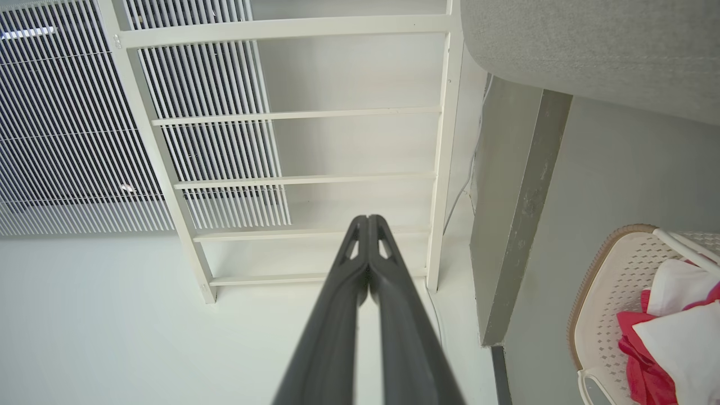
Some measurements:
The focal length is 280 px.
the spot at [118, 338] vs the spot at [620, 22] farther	spot at [118, 338]
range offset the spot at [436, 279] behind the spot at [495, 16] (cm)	71.9
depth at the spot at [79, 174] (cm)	99.0
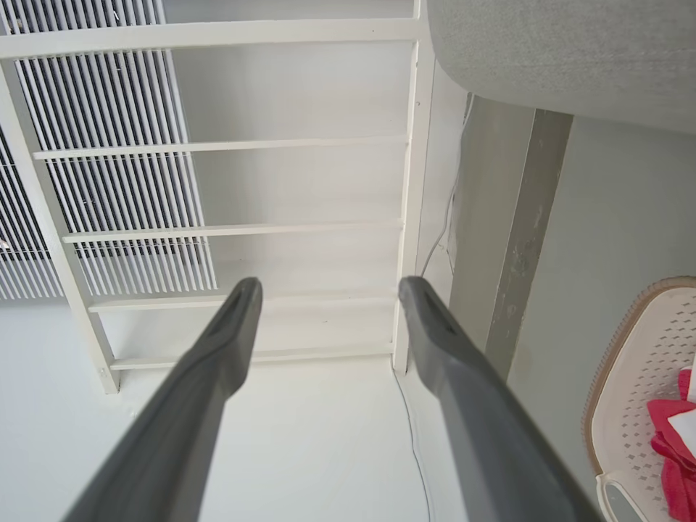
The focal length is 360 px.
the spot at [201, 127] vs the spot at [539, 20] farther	spot at [201, 127]
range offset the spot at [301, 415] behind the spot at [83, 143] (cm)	25.4
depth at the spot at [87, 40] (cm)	61.8
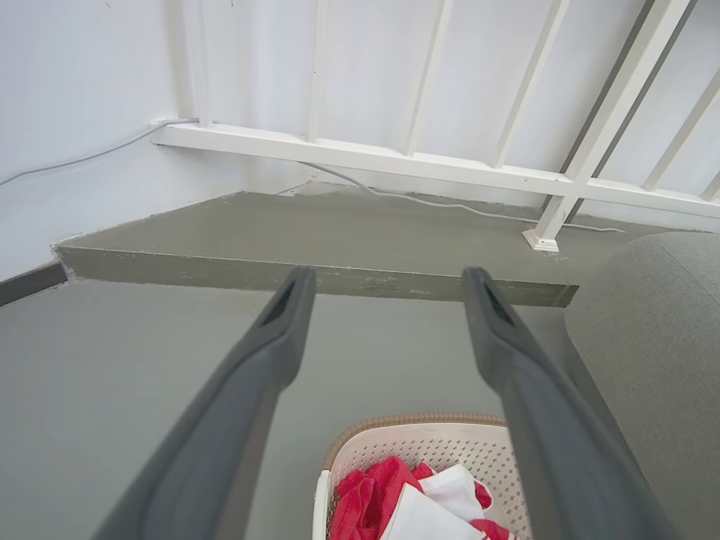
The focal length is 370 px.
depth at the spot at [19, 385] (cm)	51.9
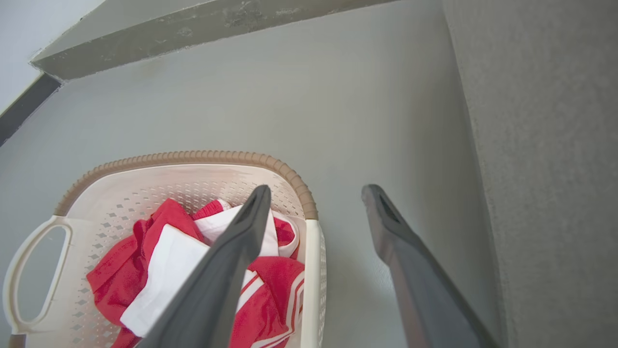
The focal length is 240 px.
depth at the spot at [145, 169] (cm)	26.4
